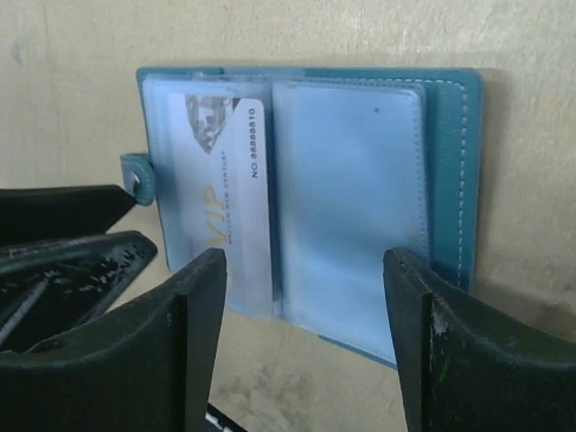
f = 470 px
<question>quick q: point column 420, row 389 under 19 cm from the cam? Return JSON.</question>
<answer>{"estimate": true}</answer>
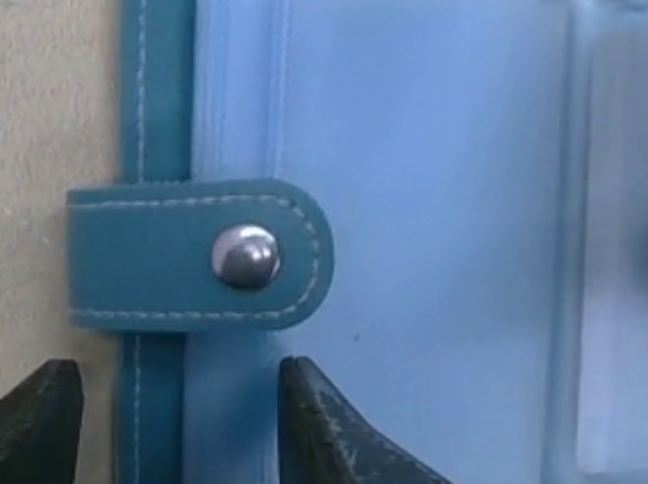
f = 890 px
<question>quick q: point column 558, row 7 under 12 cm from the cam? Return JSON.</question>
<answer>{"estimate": false}</answer>
